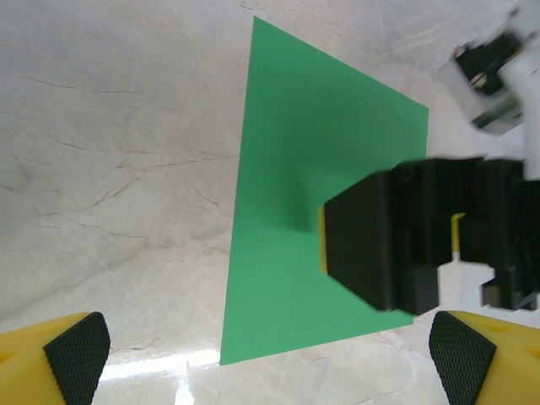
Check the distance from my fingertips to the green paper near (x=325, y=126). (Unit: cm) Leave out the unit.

15.5

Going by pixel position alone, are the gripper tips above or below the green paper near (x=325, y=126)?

below

